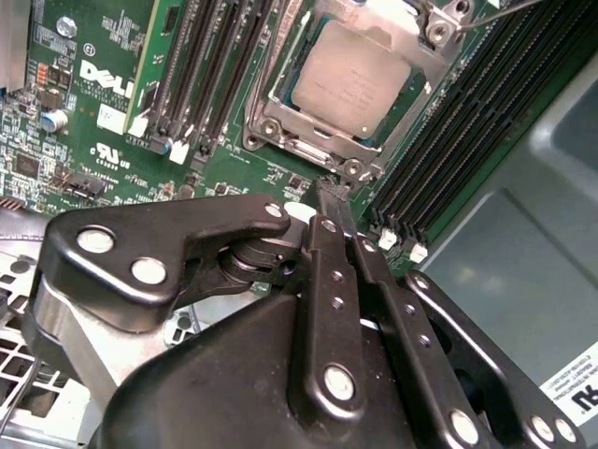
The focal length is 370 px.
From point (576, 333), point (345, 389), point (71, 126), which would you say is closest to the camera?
point (345, 389)

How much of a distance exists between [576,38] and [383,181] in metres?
0.103

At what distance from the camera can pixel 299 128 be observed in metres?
0.176

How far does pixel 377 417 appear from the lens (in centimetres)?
6.9

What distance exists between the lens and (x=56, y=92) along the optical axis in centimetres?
17.4

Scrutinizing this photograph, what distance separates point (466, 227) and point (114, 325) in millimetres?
183

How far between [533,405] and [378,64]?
13.4 cm

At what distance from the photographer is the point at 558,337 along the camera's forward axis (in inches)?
5.11

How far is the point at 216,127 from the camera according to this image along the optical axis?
7.08 inches

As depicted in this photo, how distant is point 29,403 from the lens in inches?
7.55

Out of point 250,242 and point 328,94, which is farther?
point 328,94

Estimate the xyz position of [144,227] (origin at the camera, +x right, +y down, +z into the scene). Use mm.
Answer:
(-33, 1, 79)

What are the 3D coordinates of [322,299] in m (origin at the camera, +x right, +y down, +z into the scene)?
(0.005, 0.017, 0.082)

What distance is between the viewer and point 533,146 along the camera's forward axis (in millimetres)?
177

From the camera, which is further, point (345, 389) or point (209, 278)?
point (209, 278)

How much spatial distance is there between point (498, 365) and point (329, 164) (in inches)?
4.65

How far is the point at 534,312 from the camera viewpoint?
14.2 cm
